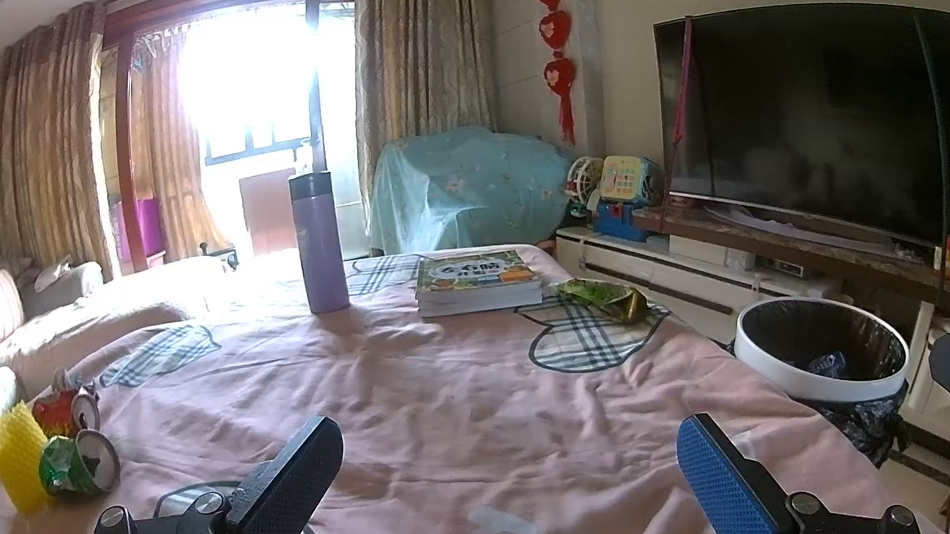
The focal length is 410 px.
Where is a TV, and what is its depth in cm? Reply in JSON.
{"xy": [817, 109], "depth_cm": 86.6}
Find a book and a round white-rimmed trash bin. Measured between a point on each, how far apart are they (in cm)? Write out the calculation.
Book: at (490, 279), depth ≈ 52.3 cm
Round white-rimmed trash bin: at (780, 336), depth ≈ 39.7 cm
Gap across the image ≈ 34.6 cm
Depth gap = 52.3 - 39.7 = 12.6 cm
Total distance = √(gap across the image² + depth gap²) = √(34.6² + 12.6²) = 36.8 cm
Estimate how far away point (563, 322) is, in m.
0.45
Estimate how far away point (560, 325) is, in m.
0.44
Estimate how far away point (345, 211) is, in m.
2.39
